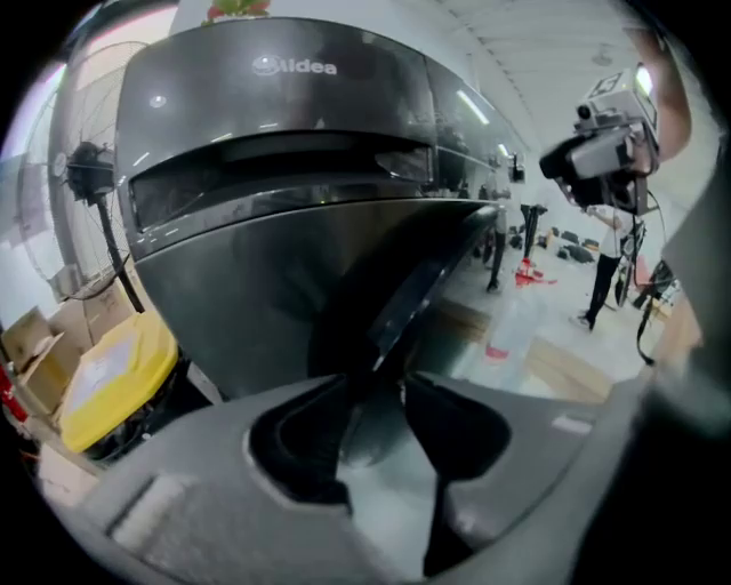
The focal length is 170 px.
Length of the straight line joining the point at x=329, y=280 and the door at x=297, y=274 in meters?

approximately 0.021 meters

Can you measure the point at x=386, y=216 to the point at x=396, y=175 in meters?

approximately 0.032 meters

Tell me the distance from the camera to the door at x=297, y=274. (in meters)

approximately 0.099 meters

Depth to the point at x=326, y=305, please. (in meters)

approximately 0.119 meters

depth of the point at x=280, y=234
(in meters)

approximately 0.085 meters

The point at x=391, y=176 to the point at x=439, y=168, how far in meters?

approximately 0.046 meters

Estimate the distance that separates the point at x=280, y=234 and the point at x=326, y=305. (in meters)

approximately 0.056 meters

